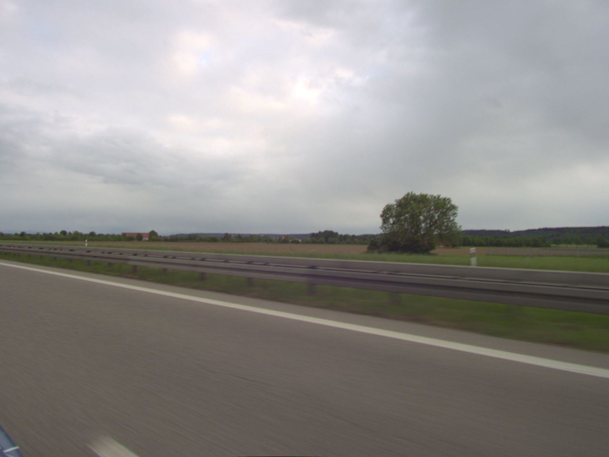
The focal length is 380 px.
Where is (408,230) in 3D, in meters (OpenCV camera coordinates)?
(19.83, 0.31, 73.61)

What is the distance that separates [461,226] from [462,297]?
7457 cm

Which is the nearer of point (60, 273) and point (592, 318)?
point (592, 318)

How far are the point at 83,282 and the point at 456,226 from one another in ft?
243

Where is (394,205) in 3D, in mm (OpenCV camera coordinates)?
(18353, -4505, 78768)

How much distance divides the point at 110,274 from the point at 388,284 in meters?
10.2

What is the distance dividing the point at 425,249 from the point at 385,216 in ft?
32.7

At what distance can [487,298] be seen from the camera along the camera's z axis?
610 cm

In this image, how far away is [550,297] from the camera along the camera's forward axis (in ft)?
18.5

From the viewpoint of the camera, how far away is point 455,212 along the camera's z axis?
3010 inches

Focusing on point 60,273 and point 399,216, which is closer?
point 60,273

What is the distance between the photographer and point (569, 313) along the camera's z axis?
6716 mm

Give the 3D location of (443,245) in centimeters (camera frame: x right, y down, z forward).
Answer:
(2875, 349, 8088)

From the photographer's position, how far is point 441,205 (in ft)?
245

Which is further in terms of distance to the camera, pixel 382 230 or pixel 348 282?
pixel 382 230

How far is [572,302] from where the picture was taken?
546cm

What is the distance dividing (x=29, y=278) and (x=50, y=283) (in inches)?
79.9

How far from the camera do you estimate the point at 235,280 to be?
10.6 meters

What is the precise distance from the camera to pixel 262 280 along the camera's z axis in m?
10.7

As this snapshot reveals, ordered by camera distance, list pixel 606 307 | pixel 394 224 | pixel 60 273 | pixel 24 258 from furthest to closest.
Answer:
1. pixel 394 224
2. pixel 24 258
3. pixel 60 273
4. pixel 606 307

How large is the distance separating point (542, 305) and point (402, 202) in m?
77.1

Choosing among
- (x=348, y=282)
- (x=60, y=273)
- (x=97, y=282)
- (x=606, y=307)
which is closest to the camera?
(x=606, y=307)

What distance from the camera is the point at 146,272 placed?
1254 cm
